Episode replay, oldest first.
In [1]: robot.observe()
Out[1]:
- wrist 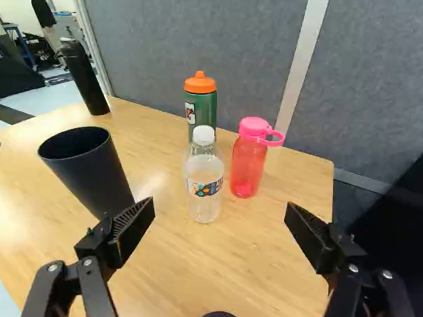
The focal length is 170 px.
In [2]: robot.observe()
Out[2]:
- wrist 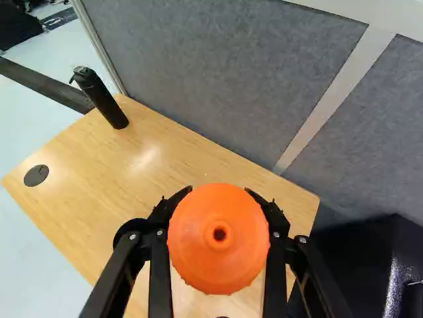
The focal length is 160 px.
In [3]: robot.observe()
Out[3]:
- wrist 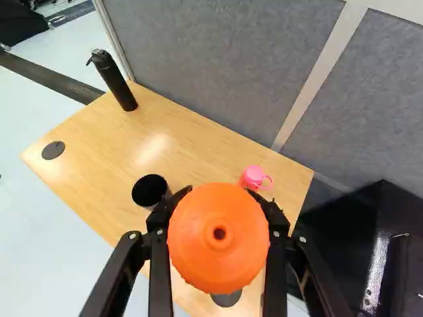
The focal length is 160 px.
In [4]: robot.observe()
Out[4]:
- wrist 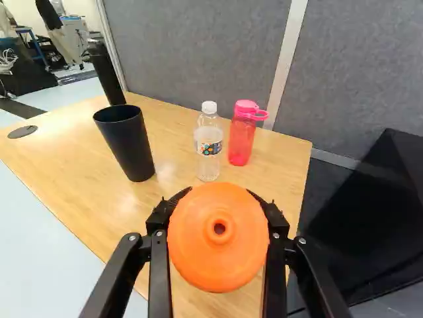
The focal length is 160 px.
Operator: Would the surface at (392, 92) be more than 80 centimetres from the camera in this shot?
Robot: no
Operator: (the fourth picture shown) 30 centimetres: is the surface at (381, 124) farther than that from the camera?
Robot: yes
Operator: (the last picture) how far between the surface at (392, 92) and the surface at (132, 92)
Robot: Roughly 112.3 centimetres.
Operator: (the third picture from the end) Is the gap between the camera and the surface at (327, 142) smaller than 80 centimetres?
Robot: yes
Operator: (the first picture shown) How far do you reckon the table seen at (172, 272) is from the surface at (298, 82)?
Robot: Roughly 52.6 centimetres.
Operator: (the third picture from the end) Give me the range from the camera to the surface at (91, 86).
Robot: The surface at (91, 86) sits about 52.5 centimetres away.
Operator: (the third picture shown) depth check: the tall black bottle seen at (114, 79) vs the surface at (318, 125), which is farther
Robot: The tall black bottle seen at (114, 79) is further away.
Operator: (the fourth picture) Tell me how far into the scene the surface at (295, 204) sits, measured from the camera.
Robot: About 37.1 centimetres from the camera.
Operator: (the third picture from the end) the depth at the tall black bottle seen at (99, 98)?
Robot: It's roughly 56.6 centimetres from the lens.
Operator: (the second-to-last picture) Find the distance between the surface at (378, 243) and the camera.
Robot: Approximately 39.9 centimetres.
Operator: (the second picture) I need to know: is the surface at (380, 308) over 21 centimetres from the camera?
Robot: yes
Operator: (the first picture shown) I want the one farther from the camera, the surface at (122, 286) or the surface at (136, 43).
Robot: the surface at (136, 43)
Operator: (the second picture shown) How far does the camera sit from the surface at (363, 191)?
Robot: The camera is 48.7 centimetres from the surface at (363, 191).
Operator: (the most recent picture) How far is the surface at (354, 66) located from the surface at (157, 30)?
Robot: approx 72.6 centimetres
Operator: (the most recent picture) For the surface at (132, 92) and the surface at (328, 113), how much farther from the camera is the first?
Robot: by 39.7 centimetres
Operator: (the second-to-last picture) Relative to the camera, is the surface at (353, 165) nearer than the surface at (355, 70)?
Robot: no
